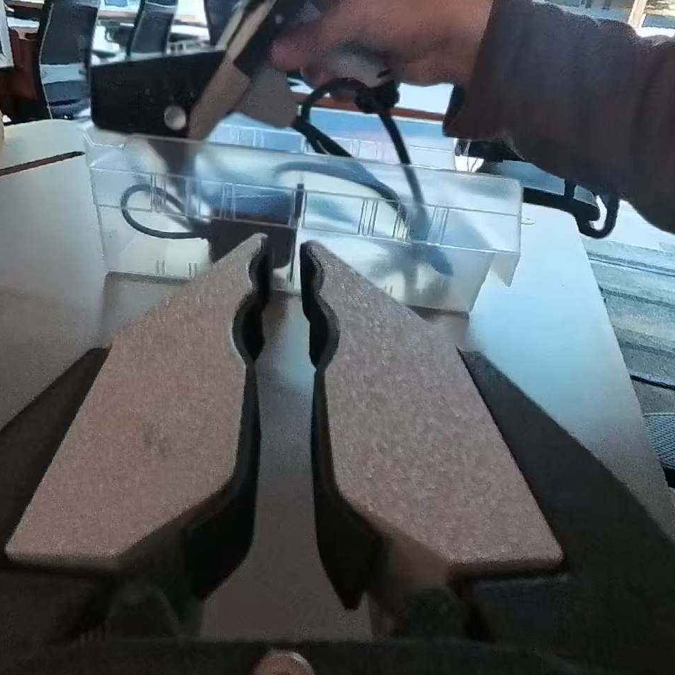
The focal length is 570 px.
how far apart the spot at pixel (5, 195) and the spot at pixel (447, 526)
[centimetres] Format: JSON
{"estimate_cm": 56.2}

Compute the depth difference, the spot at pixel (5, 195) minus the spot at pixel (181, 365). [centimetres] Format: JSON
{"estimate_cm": 40.9}

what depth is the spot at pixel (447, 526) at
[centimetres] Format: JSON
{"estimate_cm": 7.1}

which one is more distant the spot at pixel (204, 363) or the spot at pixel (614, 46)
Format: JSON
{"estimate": "spot at pixel (614, 46)"}

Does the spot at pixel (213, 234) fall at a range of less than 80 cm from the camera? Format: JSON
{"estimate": true}

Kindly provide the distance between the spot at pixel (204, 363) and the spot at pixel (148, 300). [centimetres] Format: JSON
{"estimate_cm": 29.5}

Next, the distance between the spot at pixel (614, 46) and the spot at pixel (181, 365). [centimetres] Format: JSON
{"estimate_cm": 35.8}

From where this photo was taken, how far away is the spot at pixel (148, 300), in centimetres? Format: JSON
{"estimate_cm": 36.4}

